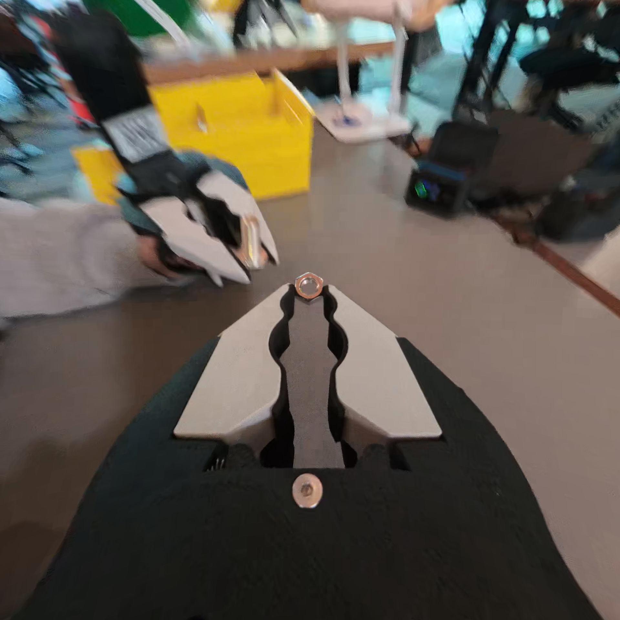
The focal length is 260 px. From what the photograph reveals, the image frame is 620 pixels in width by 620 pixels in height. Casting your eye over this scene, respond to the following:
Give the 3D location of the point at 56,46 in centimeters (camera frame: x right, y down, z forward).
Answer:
(-14.2, -14.7, 14.6)

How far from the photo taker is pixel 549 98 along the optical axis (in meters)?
1.774

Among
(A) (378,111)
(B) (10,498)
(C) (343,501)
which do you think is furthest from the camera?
(A) (378,111)

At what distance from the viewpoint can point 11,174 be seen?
82.61 inches

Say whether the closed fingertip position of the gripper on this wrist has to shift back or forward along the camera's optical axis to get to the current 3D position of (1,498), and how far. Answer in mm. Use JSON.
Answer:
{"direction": "forward", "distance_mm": 30}

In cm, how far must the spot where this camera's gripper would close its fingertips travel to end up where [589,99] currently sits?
387.0

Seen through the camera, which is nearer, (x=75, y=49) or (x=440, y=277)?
(x=75, y=49)

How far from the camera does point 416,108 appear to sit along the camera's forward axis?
0.609 meters

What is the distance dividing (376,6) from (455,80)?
3580mm

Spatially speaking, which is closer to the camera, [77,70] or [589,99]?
[77,70]

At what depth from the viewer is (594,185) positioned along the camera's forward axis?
0.932 feet

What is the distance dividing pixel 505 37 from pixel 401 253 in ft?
7.821

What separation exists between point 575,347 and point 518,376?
0.214 feet

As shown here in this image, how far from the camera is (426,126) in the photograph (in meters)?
0.541

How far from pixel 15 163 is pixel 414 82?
3.926 metres

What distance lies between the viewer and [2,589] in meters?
0.155

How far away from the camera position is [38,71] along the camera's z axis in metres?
3.008

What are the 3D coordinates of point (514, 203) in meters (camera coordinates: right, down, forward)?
(0.282, -0.146, 0.358)

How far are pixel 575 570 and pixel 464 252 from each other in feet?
0.895

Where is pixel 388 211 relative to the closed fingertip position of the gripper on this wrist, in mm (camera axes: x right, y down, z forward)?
(112, -127, 215)

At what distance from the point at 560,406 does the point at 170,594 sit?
270mm

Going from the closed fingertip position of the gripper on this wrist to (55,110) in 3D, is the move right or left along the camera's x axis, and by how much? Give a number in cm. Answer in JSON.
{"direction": "left", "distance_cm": 302.2}

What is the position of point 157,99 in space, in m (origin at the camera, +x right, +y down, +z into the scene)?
(-0.249, -0.343, 0.425)

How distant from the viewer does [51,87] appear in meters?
3.286

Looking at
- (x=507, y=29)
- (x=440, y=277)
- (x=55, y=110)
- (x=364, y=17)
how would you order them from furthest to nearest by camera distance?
(x=55, y=110) → (x=507, y=29) → (x=364, y=17) → (x=440, y=277)

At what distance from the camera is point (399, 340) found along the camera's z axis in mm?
94
